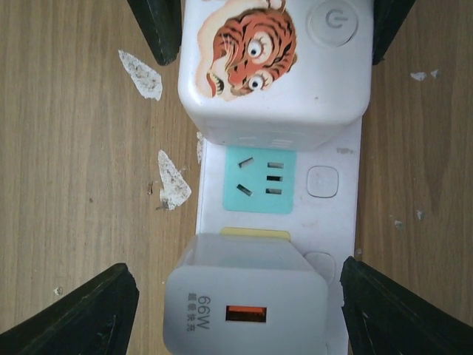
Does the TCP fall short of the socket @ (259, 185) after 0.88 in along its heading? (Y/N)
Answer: Y
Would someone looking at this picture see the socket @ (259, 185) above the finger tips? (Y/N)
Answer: Y
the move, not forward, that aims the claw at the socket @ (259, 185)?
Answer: 0.4 in to the right / 0.3 in up
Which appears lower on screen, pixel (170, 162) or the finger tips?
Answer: the finger tips
